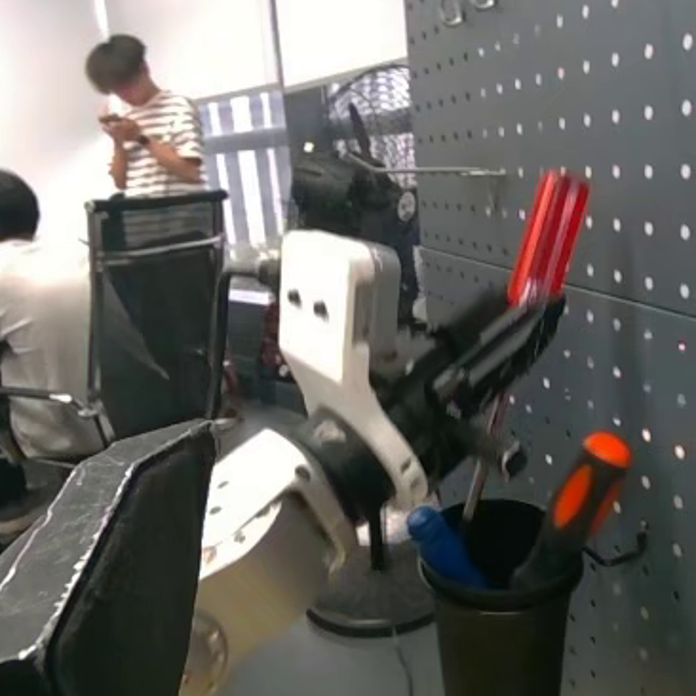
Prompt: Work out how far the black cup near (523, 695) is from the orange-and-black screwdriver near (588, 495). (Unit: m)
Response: I get 0.120m.

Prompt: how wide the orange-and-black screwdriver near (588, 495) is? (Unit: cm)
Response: 2.7cm wide.

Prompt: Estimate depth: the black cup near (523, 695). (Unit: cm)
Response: Maybe 39.7cm.

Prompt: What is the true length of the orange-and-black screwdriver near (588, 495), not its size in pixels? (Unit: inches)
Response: About 3.3in, I think.

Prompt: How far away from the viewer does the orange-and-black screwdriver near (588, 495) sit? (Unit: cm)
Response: Somewhere near 36.6cm.

